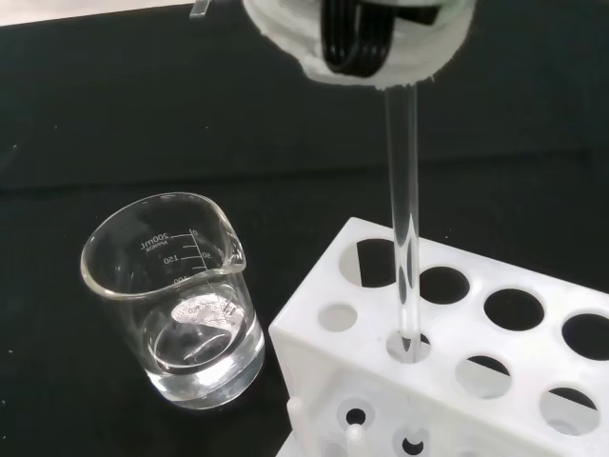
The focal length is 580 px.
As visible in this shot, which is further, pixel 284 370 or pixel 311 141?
pixel 311 141

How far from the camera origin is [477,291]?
0.232 meters

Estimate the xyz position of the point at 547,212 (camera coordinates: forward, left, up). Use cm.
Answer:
(37.9, -15.5, 1.1)

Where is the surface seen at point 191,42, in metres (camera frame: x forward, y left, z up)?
(0.630, 0.124, 0.202)

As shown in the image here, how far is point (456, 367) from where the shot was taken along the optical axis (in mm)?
212

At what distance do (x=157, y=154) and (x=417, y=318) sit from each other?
13.10 inches

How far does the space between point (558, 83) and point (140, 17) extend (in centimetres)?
47.6

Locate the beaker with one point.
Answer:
(178,297)

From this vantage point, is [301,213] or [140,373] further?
[301,213]

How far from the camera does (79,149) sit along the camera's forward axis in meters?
0.511

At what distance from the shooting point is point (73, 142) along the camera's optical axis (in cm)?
52.0

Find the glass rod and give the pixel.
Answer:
[402, 229]

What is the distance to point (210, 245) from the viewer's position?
0.303m

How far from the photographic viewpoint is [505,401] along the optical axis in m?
0.200

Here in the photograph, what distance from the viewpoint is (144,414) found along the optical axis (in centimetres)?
31.5

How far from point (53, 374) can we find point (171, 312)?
0.423 feet

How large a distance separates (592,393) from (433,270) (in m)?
0.076

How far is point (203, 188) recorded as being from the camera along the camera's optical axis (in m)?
0.448

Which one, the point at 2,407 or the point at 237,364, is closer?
the point at 237,364
